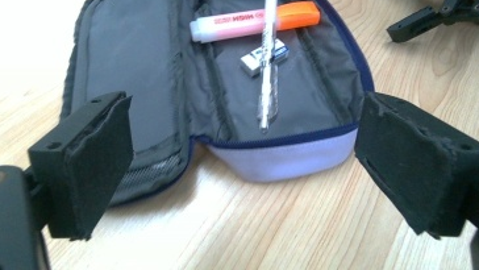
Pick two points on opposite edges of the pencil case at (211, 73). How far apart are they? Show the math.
Real size ≈ 25.3 cm
Edges: (63, 95), (361, 51)
Size in the image = √((361 − 63)² + (95 − 51)²) = 301 px
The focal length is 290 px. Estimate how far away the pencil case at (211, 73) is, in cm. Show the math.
Distance = focal length × real size ÷ size in the image = 290 × 25.3 ÷ 301 = 24.4 cm
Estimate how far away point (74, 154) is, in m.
0.070
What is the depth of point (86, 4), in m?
0.287
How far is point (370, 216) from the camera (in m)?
0.201
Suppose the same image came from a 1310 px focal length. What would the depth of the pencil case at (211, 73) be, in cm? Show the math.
Distance = focal length × real size ÷ size in the image = 1310 × 25.3 ÷ 301 = 110.1 cm
